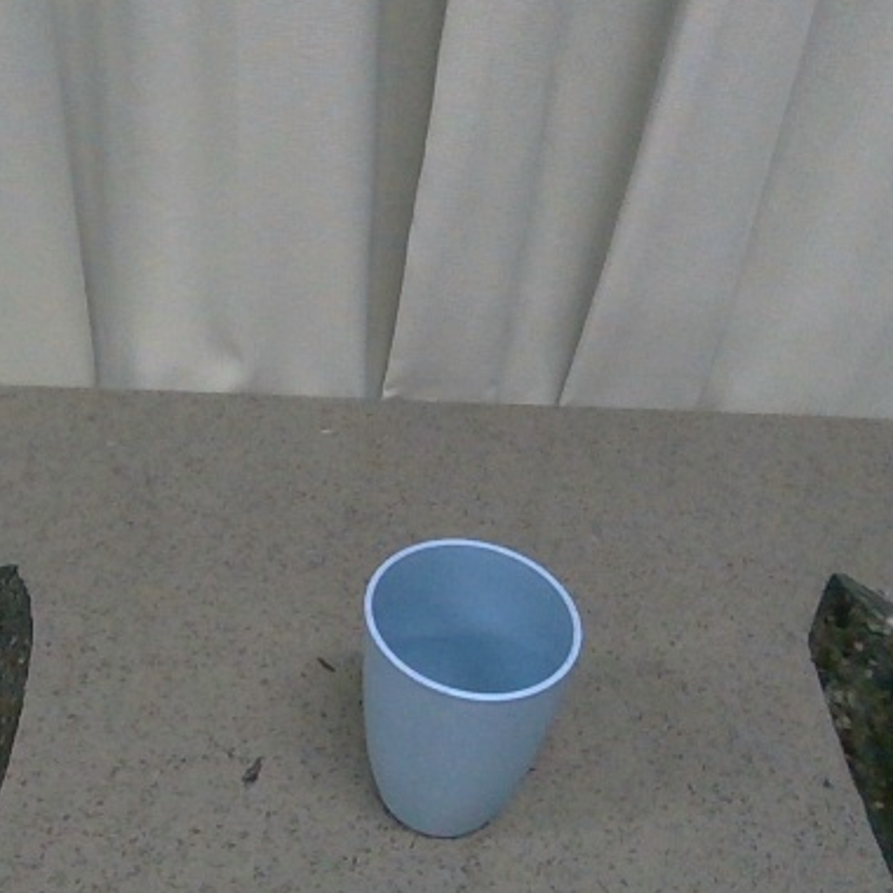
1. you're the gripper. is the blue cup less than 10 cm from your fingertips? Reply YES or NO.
NO.
